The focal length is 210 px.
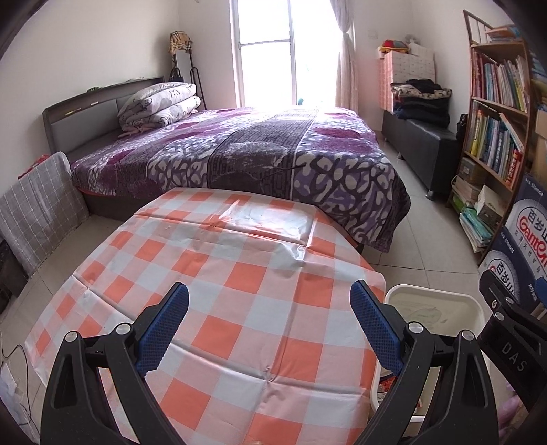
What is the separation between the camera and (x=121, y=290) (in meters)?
0.306

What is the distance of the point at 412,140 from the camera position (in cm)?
118.6

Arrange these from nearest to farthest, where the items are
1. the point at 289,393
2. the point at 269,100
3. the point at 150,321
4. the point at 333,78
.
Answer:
the point at 150,321
the point at 289,393
the point at 333,78
the point at 269,100

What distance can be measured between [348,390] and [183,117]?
82.08 inches

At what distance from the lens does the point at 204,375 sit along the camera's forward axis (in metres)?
0.204

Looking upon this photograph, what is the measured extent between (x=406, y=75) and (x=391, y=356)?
2.138 m

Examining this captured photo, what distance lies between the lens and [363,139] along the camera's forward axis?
675 millimetres

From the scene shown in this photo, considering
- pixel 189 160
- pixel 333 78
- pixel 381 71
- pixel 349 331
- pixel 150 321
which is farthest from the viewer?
pixel 333 78

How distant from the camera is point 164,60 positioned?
176.8 cm

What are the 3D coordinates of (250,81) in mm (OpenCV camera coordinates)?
(-288, -1794, 2254)

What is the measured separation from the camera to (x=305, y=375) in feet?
0.674

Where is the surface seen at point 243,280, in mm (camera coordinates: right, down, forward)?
(-49, 93, 333)

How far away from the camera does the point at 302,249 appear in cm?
38.0

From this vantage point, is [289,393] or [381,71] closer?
[289,393]

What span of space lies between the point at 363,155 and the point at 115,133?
2.017 meters

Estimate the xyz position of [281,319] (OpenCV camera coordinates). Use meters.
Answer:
(0.011, 0.133, 0.273)

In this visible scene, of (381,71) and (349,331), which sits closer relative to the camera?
(349,331)

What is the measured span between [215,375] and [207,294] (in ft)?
0.436

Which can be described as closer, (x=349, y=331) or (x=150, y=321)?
(x=150, y=321)

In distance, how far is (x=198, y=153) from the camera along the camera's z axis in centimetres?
63.6

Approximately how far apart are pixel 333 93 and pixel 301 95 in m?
0.401

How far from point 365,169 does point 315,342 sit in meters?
0.429

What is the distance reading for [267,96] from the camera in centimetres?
234.5
